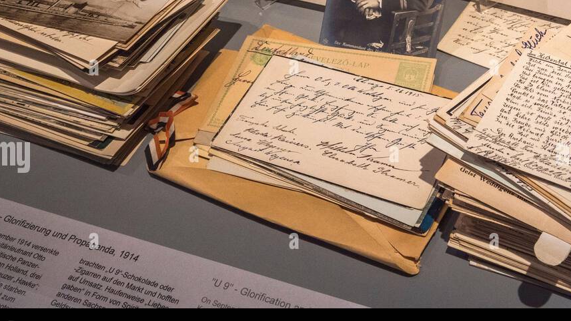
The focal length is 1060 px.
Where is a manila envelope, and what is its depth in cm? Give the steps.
Pixel: (285, 200)
Edge pixels: (175, 122), (417, 268)
Size in the image = √((417 - 175)² + (268 - 122)²) = 283 px
Real size ≈ 15.6 cm
Depth = focal length · real size / size in the image = 1060 · 15.6 / 283 = 58.4 cm
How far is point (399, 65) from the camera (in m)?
0.657
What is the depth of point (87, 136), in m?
0.610
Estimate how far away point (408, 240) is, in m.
0.569
